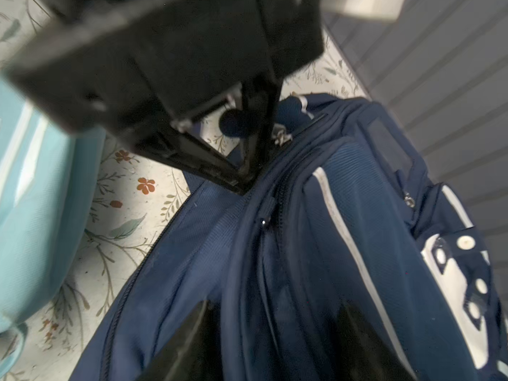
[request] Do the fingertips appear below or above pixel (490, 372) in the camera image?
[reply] above
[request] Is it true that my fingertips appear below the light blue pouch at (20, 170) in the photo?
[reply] yes
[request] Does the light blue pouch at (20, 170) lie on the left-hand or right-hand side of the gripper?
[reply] left
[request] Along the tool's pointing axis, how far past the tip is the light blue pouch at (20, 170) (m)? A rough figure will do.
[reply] 0.09m
